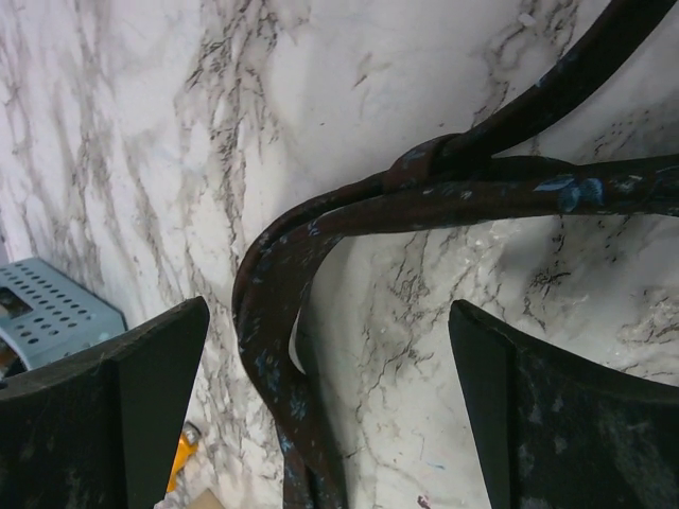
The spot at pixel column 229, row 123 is 0.0 centimetres above the tabletop.
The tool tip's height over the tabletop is 5.1 centimetres.
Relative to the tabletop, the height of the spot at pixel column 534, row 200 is 4.7 centimetres.
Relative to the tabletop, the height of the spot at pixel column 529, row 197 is 4.6 centimetres.
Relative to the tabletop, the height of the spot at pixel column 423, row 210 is 4.1 centimetres.
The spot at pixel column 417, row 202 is 4.0 centimetres above the tabletop.
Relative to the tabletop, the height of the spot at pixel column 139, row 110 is 0.0 centimetres.
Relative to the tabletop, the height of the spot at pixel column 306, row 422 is 2.7 centimetres.
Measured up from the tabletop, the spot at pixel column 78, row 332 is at 4.3 centimetres.
